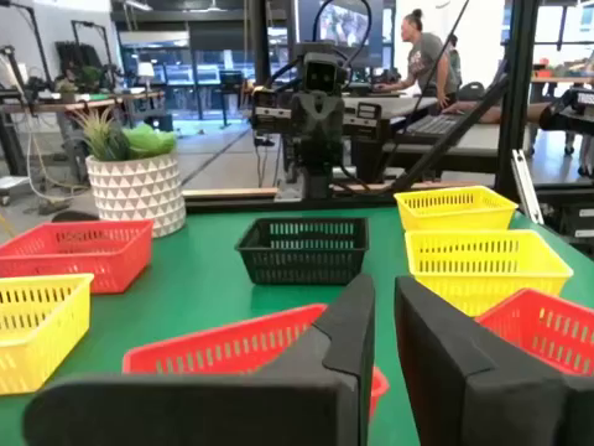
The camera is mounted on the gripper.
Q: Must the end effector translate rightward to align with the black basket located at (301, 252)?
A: nope
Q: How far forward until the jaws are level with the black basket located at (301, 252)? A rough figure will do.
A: around 13 in
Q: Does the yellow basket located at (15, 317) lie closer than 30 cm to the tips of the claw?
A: nope
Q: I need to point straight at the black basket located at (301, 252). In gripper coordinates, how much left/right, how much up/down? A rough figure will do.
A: left 2 in, down 5 in
